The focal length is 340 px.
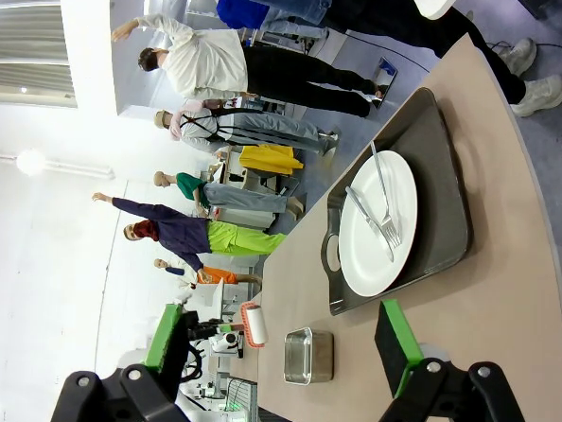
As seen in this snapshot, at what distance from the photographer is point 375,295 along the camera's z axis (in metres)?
0.530

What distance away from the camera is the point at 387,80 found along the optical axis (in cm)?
215.1

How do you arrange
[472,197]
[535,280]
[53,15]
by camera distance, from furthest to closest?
1. [53,15]
2. [472,197]
3. [535,280]

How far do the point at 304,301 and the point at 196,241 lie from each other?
7.560 feet

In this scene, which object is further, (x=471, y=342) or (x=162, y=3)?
(x=162, y=3)

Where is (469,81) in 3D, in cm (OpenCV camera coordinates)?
(26.9, -18.7, 41.7)

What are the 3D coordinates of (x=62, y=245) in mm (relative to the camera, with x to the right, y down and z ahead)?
(-3221, 487, 4349)

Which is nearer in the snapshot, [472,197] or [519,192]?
[519,192]

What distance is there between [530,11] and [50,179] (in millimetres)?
5948

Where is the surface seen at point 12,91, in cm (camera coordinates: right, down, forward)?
(-380.1, -171.8, 358.2)

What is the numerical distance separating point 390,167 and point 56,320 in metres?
4.937

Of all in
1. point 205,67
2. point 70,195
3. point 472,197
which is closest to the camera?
point 472,197

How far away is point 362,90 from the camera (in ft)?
6.949

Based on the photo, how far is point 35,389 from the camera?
3325mm

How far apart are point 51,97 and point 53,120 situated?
329mm

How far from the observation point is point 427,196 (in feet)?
1.585

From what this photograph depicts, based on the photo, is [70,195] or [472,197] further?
[70,195]

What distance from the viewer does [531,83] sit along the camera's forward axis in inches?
39.81

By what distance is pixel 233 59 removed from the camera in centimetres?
182.7

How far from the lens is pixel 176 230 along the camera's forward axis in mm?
3028

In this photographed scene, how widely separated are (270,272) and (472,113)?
1013 millimetres

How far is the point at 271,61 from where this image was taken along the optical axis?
6.233 ft

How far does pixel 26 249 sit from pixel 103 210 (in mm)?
1400
